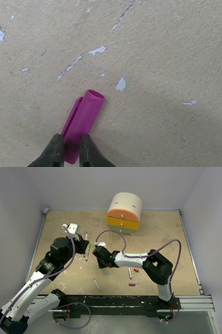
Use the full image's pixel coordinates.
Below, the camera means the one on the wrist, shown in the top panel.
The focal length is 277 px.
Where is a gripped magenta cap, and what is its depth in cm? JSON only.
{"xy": [84, 116], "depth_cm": 14.8}
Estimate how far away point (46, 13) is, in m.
0.142
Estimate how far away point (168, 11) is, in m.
0.133
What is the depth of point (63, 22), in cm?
14.2
